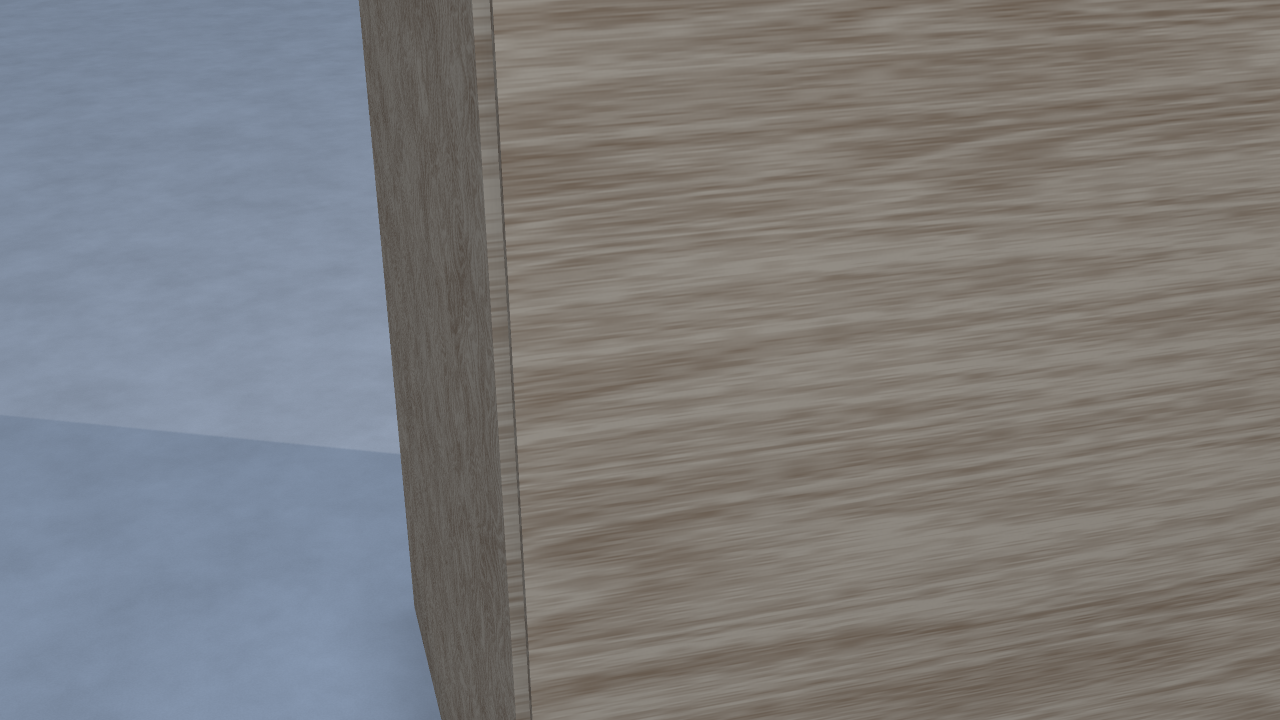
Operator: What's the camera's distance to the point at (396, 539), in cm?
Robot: The depth is 76.2 centimeters.
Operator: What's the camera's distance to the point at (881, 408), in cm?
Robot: The depth is 36.5 centimeters.
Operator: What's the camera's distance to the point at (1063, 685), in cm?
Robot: The depth is 41.8 centimeters.
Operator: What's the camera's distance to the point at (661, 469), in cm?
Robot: The depth is 35.5 centimeters.
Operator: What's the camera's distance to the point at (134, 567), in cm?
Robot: The depth is 74.1 centimeters.
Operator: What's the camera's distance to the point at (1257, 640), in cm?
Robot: The depth is 43.2 centimeters.
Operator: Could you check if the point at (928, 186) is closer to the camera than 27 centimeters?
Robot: No
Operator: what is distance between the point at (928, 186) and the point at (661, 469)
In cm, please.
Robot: Best guess: 9.3 centimeters.
